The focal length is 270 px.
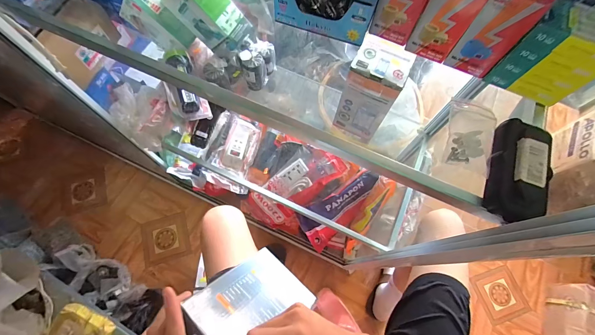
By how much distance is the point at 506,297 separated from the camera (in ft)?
3.139

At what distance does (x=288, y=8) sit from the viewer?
32.7cm

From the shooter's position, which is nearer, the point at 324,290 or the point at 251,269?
the point at 251,269

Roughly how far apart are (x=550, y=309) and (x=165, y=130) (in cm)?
131.0

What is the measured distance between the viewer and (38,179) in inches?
45.05

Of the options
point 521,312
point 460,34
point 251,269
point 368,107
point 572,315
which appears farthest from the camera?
point 521,312

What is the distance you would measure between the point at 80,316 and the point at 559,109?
191.7 centimetres

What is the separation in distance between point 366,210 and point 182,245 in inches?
27.10

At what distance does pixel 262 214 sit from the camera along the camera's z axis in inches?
36.52

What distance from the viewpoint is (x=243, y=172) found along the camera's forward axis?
0.900m

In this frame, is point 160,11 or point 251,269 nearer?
point 251,269

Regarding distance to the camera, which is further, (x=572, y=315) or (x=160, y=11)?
(x=572, y=315)

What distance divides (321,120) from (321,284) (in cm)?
59.4

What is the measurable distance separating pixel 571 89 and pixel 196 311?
455 mm

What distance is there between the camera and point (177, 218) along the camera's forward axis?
1.045 meters

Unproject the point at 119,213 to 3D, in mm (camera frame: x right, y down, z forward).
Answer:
(-696, 178, 1068)

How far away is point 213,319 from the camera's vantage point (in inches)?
11.61

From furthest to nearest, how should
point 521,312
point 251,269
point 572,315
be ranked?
point 521,312, point 572,315, point 251,269

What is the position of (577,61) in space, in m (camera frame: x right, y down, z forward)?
(0.276, -0.104, 0.269)

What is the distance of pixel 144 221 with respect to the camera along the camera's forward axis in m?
1.059

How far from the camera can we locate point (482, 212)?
0.918 ft

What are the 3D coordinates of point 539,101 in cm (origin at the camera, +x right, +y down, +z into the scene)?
(28.0, -7.7, 31.7)

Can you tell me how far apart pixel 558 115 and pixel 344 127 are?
3.797ft
